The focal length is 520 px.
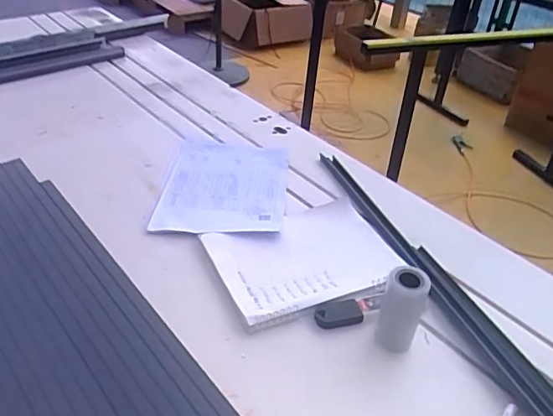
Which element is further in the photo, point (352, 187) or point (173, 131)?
point (173, 131)

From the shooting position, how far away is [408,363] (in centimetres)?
63.7

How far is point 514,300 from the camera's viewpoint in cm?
72.7

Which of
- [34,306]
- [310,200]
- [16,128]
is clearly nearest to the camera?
[34,306]

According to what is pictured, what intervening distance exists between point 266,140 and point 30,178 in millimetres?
449

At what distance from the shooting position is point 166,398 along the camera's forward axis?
1.864ft

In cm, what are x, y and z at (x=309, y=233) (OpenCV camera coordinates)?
(5.2, 4.0, 81.6)

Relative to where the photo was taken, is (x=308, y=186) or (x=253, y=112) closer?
(x=308, y=186)

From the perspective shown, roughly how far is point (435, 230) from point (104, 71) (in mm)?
881

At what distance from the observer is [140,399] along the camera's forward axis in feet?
1.856

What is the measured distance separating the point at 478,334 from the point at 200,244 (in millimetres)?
408

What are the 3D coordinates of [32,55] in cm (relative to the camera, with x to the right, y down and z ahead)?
(-57.9, -36.1, 123.1)

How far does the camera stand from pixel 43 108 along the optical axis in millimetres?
1114

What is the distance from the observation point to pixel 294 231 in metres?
0.820

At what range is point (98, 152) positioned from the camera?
1.016m

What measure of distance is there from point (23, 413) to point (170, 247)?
12.00 inches

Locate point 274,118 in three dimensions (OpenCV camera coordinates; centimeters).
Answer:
(-0.5, -19.5, 113.1)

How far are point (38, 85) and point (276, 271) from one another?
31.68 inches

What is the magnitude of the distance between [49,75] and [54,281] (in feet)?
2.322

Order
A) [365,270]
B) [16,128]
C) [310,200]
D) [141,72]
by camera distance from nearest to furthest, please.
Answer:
[365,270]
[310,200]
[16,128]
[141,72]

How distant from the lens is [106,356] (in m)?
0.610

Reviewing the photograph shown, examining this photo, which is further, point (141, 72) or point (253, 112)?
point (141, 72)

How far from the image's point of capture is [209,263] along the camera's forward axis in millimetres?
745
